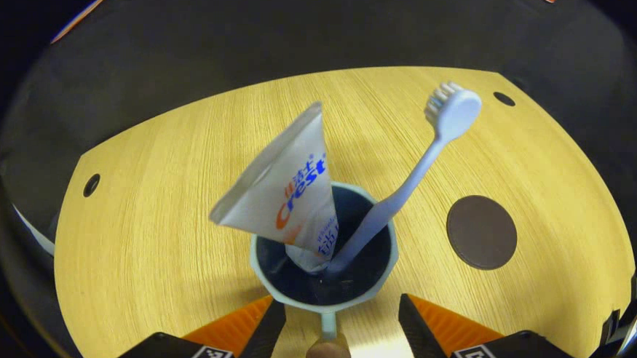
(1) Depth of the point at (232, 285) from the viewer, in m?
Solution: 0.205 m
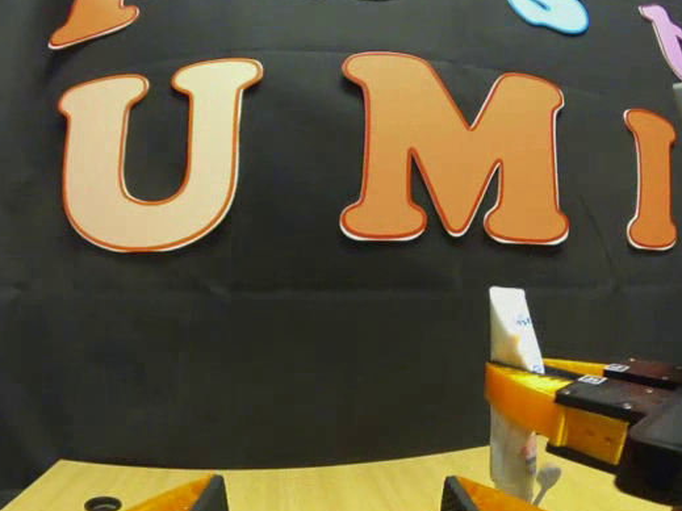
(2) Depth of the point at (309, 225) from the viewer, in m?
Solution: 0.590 m
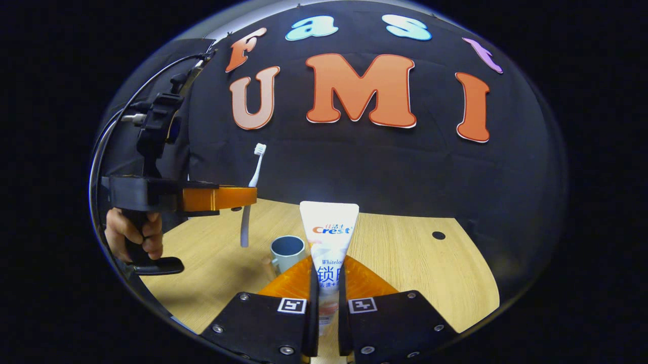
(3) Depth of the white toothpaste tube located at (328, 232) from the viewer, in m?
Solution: 0.119 m
